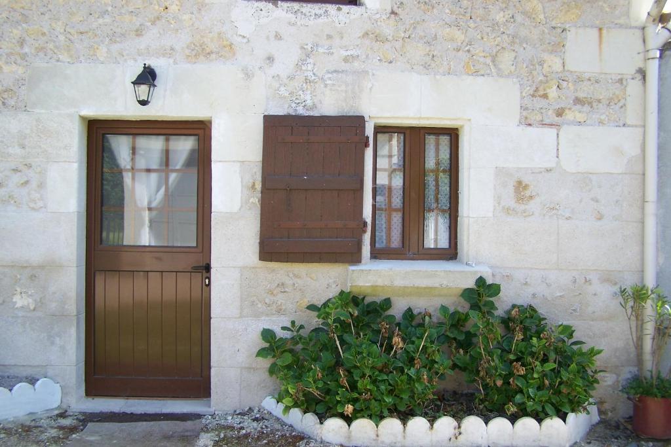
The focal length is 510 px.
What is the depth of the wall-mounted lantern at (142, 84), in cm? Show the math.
Endpoints: (151, 66), (137, 101)
Physical size ≈ 26.4 cm
Apparent size = sqrt((151 - 137)^2 + (101 - 66)^2) = 38 px
Depth = focal length * physical size / apparent size = 510 * 26.4 / 38 = 354.3 cm
